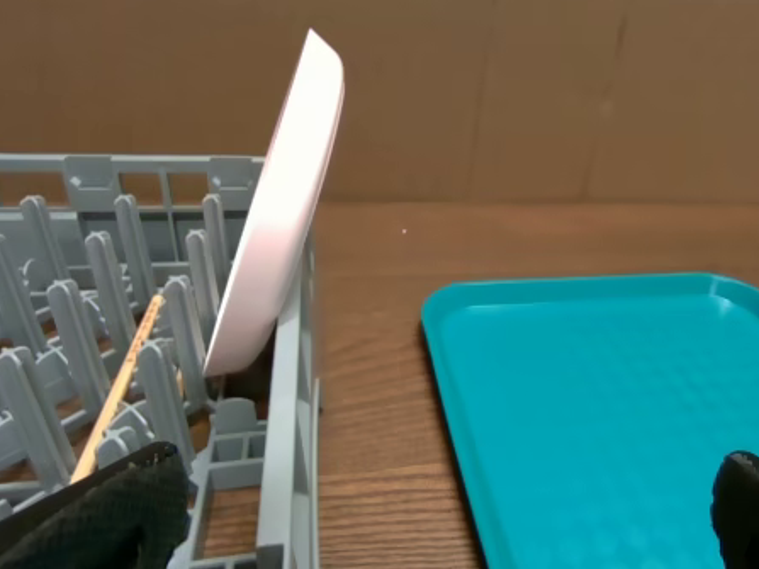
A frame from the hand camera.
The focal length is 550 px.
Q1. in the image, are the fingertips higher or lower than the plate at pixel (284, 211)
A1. lower

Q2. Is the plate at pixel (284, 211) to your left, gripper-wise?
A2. yes

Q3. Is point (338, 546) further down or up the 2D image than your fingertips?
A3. down

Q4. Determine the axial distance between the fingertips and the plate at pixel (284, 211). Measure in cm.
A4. about 13.1 cm

